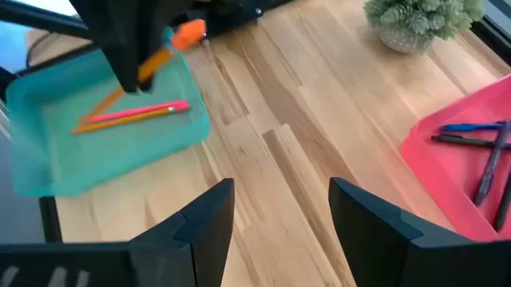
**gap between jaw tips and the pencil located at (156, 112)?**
352 mm.

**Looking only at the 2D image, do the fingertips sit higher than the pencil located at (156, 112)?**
No.

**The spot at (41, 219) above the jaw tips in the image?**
No.

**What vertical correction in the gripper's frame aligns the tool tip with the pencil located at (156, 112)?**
Down 41 mm.

